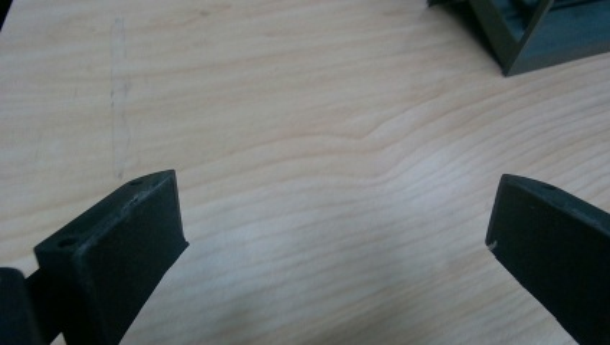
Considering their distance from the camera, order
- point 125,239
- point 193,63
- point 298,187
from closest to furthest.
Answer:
point 125,239 → point 298,187 → point 193,63

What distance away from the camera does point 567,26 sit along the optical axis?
0.626ft

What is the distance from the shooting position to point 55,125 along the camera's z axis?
6.66 inches

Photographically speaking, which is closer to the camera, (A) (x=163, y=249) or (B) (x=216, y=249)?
(A) (x=163, y=249)

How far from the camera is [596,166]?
0.15 m

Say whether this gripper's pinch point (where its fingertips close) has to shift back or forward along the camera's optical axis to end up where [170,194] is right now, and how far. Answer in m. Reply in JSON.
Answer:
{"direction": "back", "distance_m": 0.035}

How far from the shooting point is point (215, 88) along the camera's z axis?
18.6 cm

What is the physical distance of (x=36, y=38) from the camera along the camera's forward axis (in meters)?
0.22

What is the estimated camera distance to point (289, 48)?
0.21 metres

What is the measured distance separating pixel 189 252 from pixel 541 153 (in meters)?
0.17

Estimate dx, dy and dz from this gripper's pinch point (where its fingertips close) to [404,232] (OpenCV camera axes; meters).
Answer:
(0.032, 0.018, 0.018)

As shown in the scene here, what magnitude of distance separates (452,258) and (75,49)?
25.9 cm

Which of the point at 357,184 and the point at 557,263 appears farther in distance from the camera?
the point at 357,184

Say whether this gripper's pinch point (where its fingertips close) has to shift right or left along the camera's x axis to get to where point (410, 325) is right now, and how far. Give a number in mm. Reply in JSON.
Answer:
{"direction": "right", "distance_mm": 28}

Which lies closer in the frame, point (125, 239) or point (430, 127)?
point (125, 239)

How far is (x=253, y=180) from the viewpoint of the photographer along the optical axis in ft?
0.48

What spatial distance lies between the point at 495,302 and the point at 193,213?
0.412 ft

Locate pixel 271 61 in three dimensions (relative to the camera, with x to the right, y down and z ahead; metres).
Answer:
(-0.022, -0.072, 0.201)

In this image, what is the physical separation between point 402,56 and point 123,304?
200mm

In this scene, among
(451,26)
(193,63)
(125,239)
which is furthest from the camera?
(451,26)

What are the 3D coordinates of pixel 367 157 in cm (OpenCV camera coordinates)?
(3.1, -0.8, 15.5)

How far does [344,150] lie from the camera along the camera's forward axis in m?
0.16

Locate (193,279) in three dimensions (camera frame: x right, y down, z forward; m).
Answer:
(-0.043, 0.041, 0.121)

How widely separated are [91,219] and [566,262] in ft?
0.32

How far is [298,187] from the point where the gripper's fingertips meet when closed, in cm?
3.4

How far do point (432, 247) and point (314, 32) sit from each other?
0.17 metres

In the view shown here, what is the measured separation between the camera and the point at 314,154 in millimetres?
156
